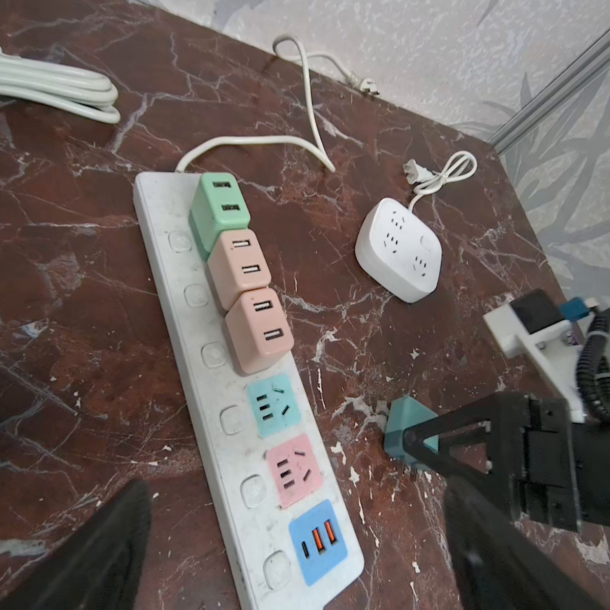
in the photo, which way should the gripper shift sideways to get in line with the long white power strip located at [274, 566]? Left.
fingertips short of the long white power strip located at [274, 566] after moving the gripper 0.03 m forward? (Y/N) Y.
